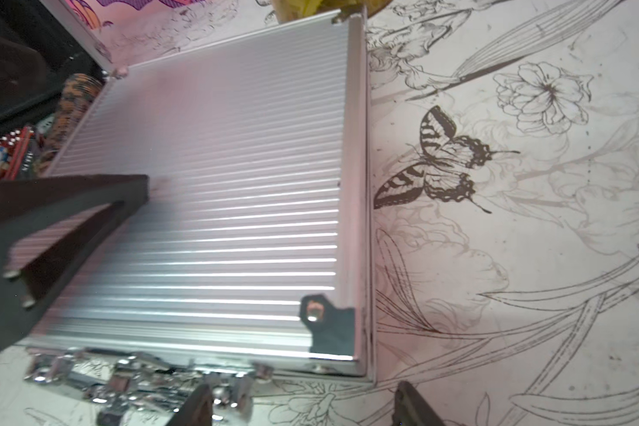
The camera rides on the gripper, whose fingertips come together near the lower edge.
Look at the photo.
Q1. Operator question: is the silver ribbed case at 238,119 to the gripper's left in this view?
A1. Yep.

Q2. how far do I still have to push forward to be even with the chrome latch at 143,385
A2. Looks like 2.0 cm.

Q3. Along the approach direction, how far must the gripper still advance to reach the silver ribbed case at 238,119?
A3. 11.2 cm along the approach axis.

Q4. Left of the end effector or right of it, where's the chrome latch at 143,385?
A4. The chrome latch at 143,385? left.

Q5. How much up or down, in end-effector terms, separates the jaws' aim from the silver ribbed case at 238,119?
A5. 6.9 cm up.

